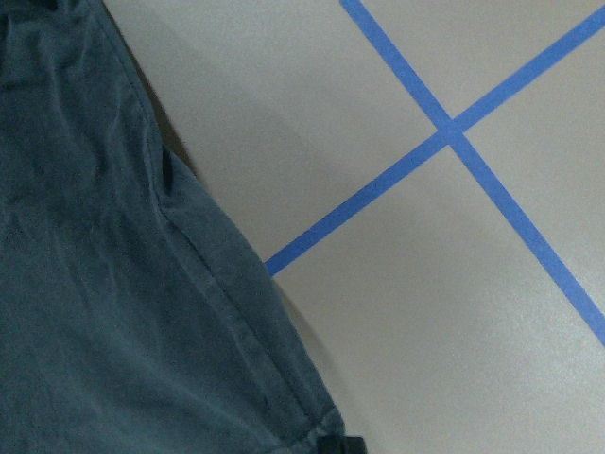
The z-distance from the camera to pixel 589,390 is 251 mm.
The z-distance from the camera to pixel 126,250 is 248 mm.
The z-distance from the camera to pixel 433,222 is 259 mm.
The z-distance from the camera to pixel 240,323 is 224 mm.
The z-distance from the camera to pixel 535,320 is 254 mm.
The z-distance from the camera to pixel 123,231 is 250 mm.
